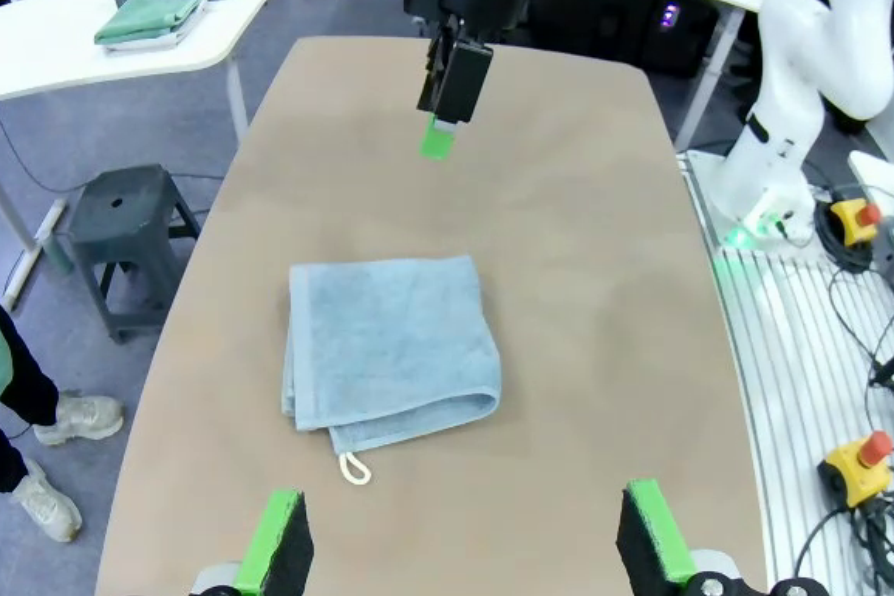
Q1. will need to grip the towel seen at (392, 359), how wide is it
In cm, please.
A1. ~20.1 cm.

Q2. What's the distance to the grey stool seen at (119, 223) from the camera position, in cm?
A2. ~119.5 cm.

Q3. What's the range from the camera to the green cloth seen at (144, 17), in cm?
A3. ~79.4 cm.

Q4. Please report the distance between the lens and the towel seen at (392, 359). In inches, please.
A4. ~20.4 in.

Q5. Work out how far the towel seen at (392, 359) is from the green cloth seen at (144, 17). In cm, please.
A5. ~85.9 cm.

